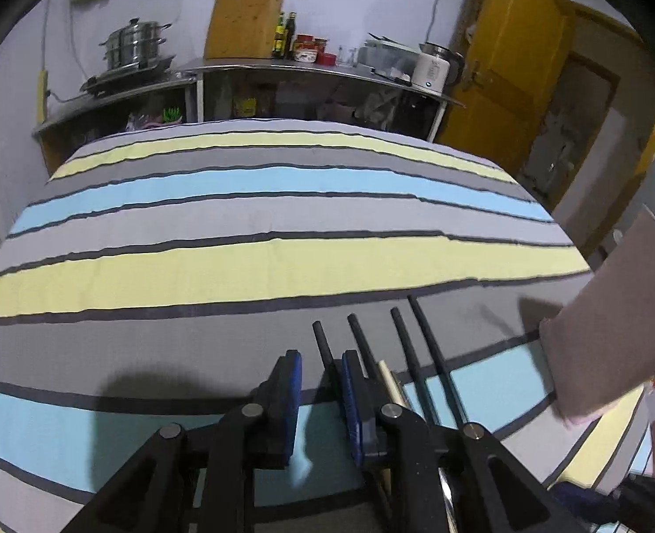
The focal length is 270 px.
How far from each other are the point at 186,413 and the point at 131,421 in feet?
0.10

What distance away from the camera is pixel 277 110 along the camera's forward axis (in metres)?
1.15

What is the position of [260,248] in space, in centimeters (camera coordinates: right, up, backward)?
(-4.2, 1.1, -16.8)

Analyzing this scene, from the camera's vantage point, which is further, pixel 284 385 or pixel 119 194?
pixel 119 194

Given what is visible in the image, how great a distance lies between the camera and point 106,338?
0.349ft

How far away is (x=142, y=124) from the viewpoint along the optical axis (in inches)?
28.83

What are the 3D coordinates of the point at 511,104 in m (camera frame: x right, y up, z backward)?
(1.058, 0.966, -1.084)

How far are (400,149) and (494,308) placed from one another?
25.8cm

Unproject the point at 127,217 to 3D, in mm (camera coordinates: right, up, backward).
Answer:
(-155, 42, -168)

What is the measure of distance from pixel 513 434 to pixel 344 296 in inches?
5.37

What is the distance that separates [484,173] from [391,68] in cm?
101.2

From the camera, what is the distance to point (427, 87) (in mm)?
907

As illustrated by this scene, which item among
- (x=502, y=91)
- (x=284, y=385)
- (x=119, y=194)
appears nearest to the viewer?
(x=284, y=385)

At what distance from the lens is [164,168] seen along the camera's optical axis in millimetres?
220

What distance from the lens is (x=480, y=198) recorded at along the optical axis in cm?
29.8

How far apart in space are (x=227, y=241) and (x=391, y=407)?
5.51 inches

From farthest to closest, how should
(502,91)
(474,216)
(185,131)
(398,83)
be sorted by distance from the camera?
(502,91) > (398,83) > (185,131) > (474,216)

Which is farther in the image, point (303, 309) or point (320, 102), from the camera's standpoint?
point (320, 102)

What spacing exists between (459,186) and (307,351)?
0.29 meters

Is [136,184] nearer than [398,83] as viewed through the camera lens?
Yes

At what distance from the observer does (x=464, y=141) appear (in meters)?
1.25

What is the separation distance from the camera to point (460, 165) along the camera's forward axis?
36.7cm

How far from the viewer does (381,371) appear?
12.7 centimetres
